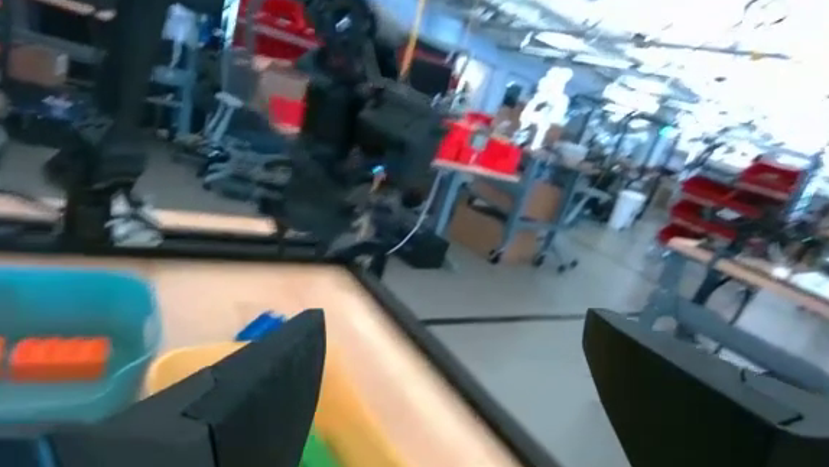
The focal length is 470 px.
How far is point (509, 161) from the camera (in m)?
3.363
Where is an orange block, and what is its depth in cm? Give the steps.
Pixel: (46, 359)
Opposite edges: (60, 339), (61, 381)
Size in pixels = sqrt((61 - 60)**2 + (381 - 339)**2) = 42 px
Physical size ~ 3.4 cm
Distance from the camera = focal length * physical size / size in pixels = 470 * 3.4 / 42 = 38.0 cm
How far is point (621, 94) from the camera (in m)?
4.891
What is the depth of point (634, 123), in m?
4.945
